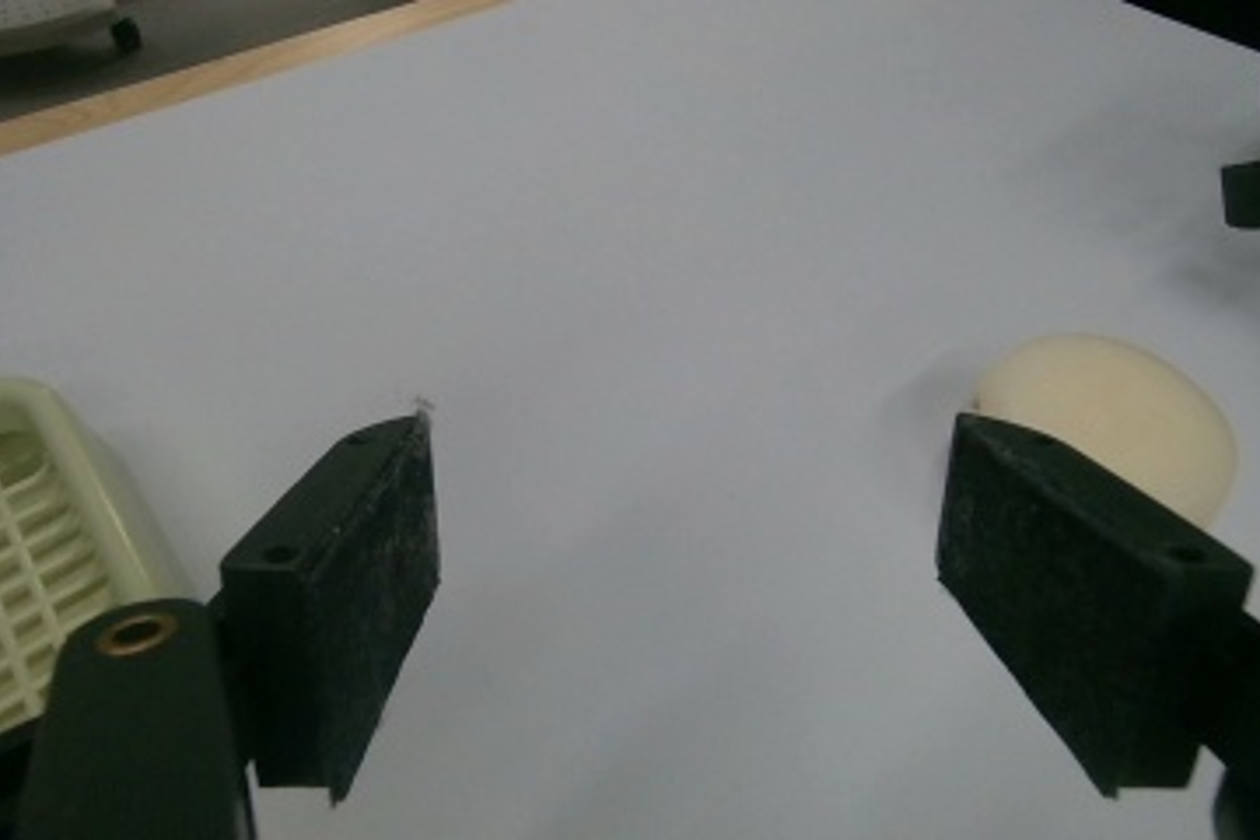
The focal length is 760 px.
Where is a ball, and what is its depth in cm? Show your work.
Pixel: (1118, 421)
Opposite edges: (1004, 353), (1233, 467)
Size in pixels = sqrt((1233 - 1004)^2 + (467 - 353)^2) = 256 px
Physical size ≈ 6.7 cm
Distance from the camera = focal length * physical size / size in pixels = 760 * 6.7 / 256 = 19.9 cm
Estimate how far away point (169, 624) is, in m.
0.07
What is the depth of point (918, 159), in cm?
33.1
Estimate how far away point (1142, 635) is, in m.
0.07
